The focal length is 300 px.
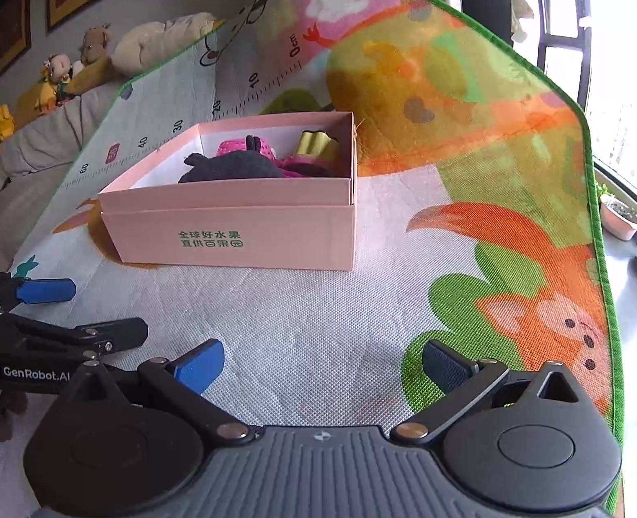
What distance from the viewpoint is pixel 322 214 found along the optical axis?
18.2 centimetres

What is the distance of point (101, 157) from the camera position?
57.9cm

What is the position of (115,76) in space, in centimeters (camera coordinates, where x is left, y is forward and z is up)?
(79.4, 83.3, 72.0)

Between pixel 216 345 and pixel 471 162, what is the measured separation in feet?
1.05

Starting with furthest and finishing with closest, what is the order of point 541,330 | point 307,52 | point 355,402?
point 307,52, point 541,330, point 355,402

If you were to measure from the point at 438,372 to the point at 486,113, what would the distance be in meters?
0.33

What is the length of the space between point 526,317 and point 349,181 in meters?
0.15

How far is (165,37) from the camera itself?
71.2cm

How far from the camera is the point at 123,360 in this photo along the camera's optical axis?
0.15 m

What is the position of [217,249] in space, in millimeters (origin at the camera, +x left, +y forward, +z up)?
(72, 208, 7)

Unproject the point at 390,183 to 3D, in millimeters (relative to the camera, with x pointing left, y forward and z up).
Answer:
(-78, 318, 82)

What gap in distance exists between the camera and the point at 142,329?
0.520ft

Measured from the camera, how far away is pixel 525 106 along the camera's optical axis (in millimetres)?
273

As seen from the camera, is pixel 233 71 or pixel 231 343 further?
pixel 233 71

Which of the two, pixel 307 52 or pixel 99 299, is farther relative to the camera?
pixel 307 52

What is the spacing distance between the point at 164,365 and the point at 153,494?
58 millimetres

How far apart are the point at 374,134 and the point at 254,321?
0.942 feet

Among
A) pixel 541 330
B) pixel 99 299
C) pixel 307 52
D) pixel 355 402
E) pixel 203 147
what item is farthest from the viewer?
pixel 307 52

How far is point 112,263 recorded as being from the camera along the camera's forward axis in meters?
0.23

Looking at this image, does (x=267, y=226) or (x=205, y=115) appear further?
(x=205, y=115)

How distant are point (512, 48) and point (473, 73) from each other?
0.253ft

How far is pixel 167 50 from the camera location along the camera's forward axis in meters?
0.73

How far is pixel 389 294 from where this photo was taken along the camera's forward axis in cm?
19.1
